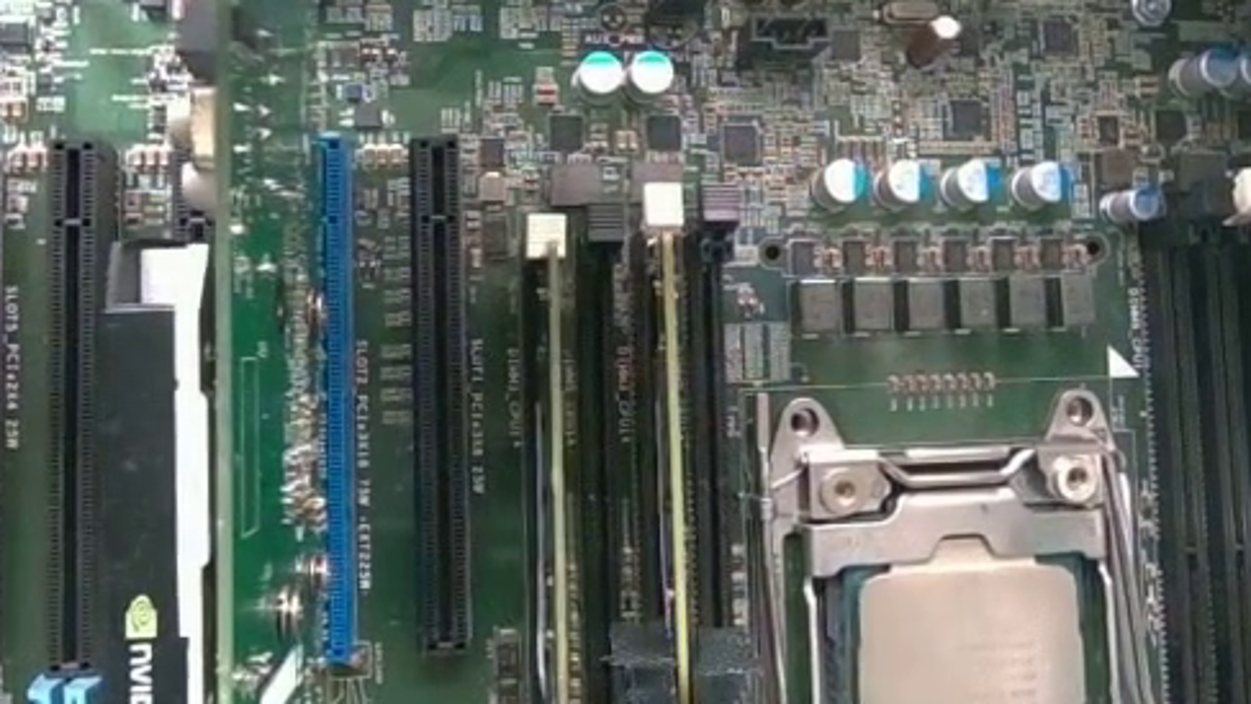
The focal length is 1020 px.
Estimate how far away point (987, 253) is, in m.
0.199
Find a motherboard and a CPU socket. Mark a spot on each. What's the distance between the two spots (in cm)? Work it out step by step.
Motherboard: at (391, 37), depth ≈ 19.0 cm
CPU socket: at (954, 589), depth ≈ 18.8 cm
Offset across the image ≈ 14.6 cm
Depth offset = 19.0 − 18.8 = 0.2 cm
Straight-line distance = √(offset across the image² + depth offset²) = √(14.6² + 0.2²) = 14.6 cm
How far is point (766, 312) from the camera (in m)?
0.193
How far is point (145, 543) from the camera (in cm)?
11.3
